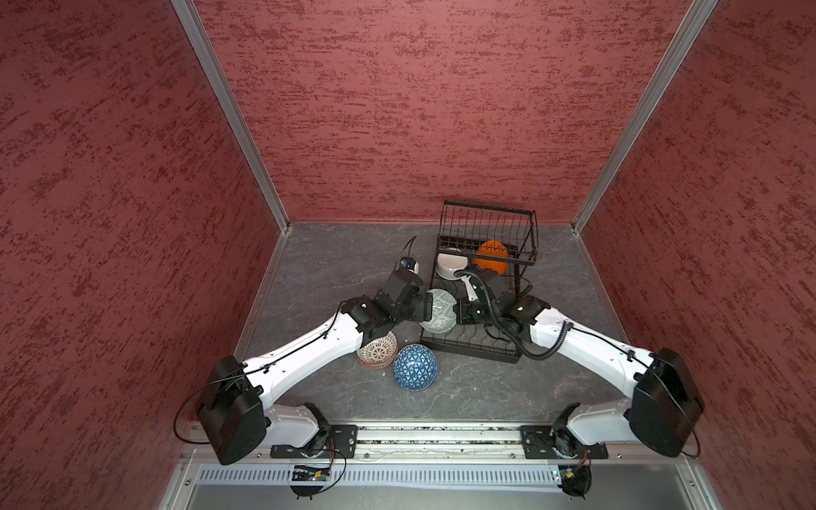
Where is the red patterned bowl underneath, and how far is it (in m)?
(369, 365), 0.811 m
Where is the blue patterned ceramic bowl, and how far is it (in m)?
(415, 366), 0.846 m
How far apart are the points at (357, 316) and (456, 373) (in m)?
0.441
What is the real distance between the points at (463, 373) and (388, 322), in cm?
40.0
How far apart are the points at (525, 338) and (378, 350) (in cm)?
44.8
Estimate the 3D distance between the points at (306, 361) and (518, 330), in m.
0.382
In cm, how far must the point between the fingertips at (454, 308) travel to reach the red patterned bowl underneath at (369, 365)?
27.1
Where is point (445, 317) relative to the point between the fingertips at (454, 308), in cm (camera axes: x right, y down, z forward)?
-2.4, 2.8, 1.8
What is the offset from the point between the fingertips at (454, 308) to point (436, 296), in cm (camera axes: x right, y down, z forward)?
-4.8, -3.0, 2.0
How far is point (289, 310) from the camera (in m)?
0.994
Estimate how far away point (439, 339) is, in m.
0.922
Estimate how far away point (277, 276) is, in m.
1.081
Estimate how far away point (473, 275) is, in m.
0.623
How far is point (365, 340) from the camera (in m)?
0.558
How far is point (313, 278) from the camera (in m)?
1.069
